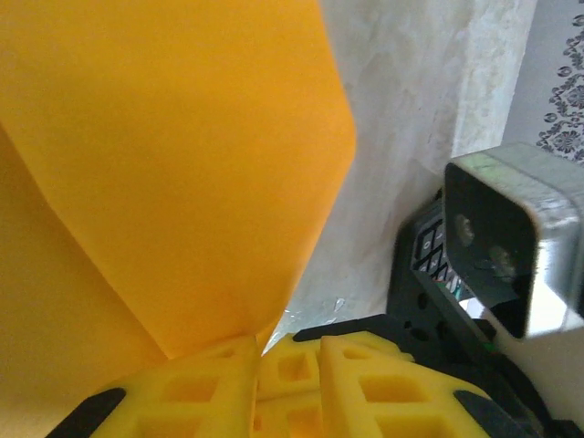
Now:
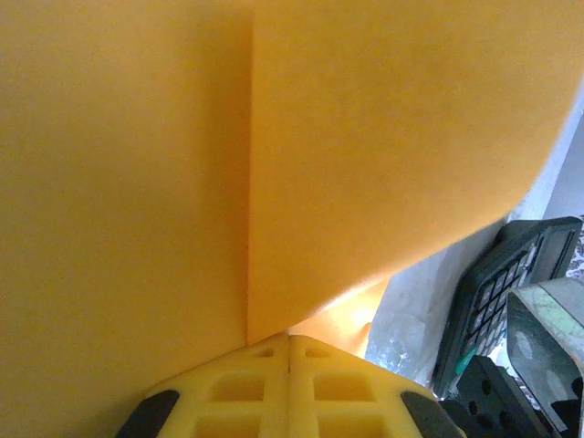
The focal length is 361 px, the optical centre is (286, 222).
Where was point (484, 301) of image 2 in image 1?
[425, 251]
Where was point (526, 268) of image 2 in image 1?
hidden
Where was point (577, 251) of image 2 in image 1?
hidden
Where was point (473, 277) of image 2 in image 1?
[411, 226]
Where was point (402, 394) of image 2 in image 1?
on the gripper
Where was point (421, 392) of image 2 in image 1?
on the gripper
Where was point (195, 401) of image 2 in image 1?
on the gripper
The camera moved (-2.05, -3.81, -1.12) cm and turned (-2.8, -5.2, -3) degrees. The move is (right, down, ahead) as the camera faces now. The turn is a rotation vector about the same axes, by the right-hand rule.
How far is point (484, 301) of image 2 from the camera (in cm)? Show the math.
Match in image 1: (425, 251)
Lens distortion: small
Corrected for the turn = (425, 251) rotated by (2.8, 5.2, 3) degrees = (462, 242)
Parallax in y = 242 - 301 = -59 px
Pixels from centre = 242 - 222 = 20 px
Depth = (focal length * move down - pixels from centre * move ahead) / parallax = (361 * (-3.81) - 20 * (-1.12)) / (-59) = (-1375.41 - (-22.4)) / (-59) = -1353.01 / (-59) = 22.9 cm
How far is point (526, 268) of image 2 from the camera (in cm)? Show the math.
Match in image 1: hidden, so can't triangulate
Estimated depth: about 26.6 cm
